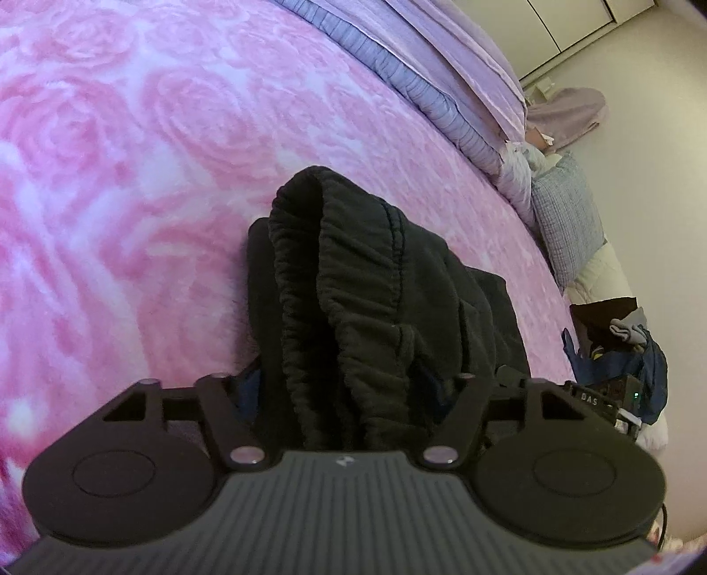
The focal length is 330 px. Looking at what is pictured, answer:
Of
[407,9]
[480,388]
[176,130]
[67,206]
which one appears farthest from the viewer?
[407,9]

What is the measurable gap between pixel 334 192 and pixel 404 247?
0.04m

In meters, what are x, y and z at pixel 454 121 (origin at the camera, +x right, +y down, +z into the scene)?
(0.257, -0.375, 0.686)

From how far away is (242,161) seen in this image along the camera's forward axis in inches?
8.43

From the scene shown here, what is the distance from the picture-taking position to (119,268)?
123 mm

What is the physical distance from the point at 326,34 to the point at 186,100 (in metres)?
0.48

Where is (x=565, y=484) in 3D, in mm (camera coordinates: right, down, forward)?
(43, 39, 44)

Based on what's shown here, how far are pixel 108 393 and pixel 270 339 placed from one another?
0.07m

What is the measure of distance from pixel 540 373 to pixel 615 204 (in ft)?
4.40

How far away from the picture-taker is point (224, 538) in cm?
3.8

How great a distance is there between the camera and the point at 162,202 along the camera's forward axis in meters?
0.15

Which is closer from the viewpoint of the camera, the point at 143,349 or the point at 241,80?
the point at 143,349

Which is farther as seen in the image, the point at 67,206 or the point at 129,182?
the point at 129,182

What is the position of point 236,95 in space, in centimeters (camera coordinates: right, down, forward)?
(-9.8, -16.5, 25.0)

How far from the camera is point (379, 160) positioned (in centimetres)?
39.6

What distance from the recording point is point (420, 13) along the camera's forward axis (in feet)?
1.59

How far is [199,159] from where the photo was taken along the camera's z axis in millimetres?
186

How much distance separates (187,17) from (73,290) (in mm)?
350

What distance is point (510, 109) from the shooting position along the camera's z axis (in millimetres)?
636

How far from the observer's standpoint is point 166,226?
15.0 centimetres

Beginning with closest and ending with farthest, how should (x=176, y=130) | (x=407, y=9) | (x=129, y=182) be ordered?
1. (x=129, y=182)
2. (x=176, y=130)
3. (x=407, y=9)

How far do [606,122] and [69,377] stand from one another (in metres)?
2.26

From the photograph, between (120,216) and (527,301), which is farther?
(527,301)
